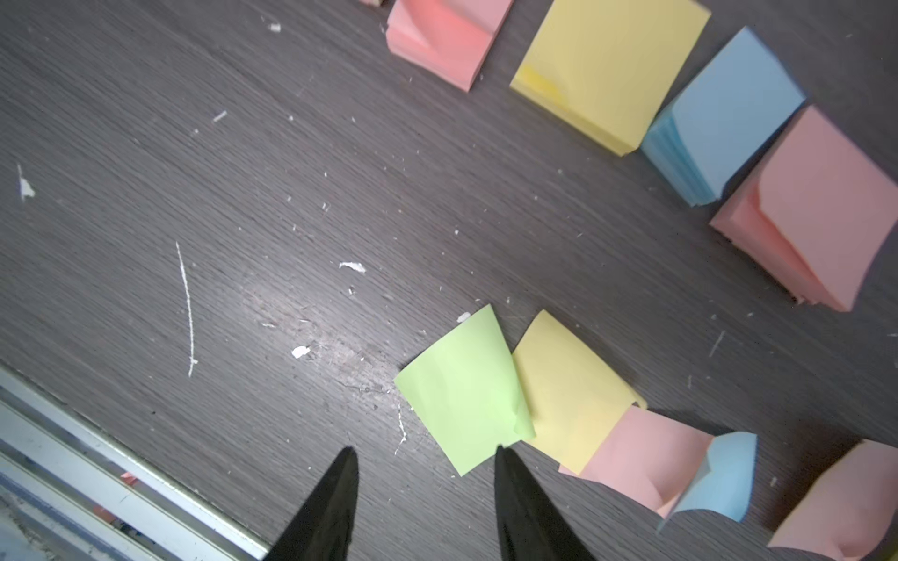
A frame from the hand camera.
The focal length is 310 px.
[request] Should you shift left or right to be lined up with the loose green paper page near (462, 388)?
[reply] My answer: right.
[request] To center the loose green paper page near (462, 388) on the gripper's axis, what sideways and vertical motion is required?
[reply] The gripper should go 1.7 cm right and 5.3 cm down.
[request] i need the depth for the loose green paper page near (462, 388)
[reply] The depth is 19.4 cm.
